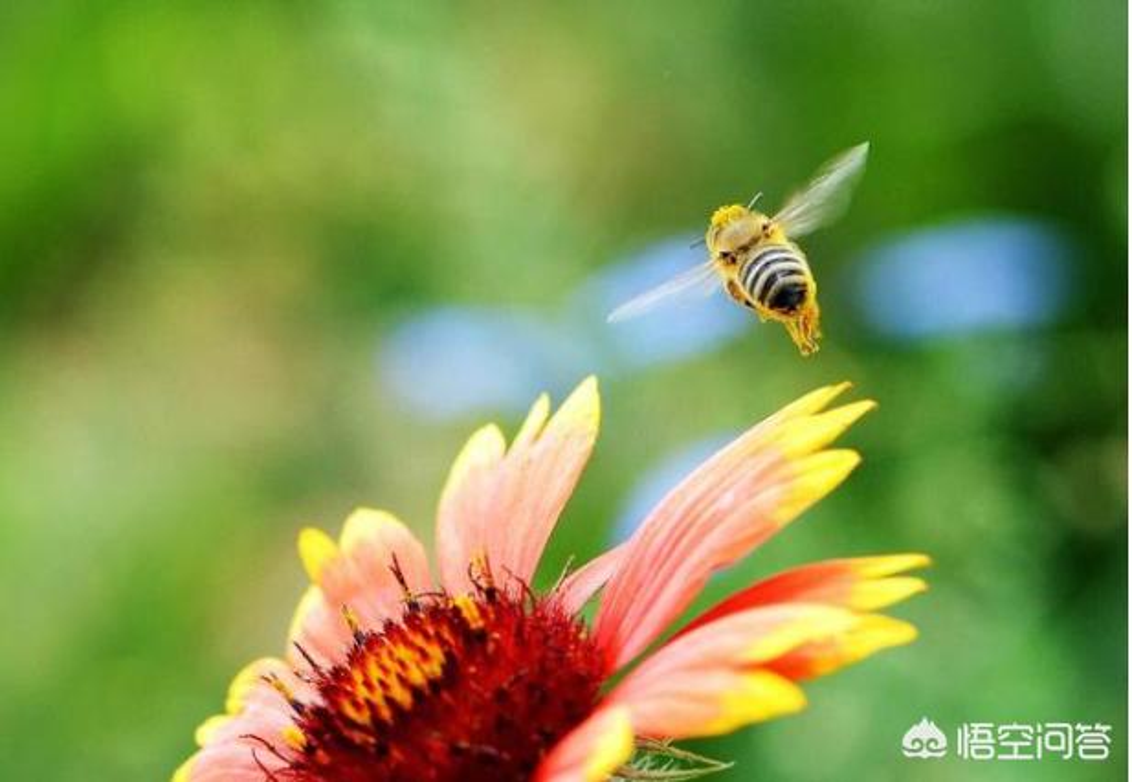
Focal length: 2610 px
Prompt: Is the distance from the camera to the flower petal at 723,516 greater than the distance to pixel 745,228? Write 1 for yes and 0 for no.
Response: 0

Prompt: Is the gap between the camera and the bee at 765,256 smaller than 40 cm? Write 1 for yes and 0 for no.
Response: 1

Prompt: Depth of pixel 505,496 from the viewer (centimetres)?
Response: 19.7 cm

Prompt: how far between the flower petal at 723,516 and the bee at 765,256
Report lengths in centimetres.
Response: 3.3 cm

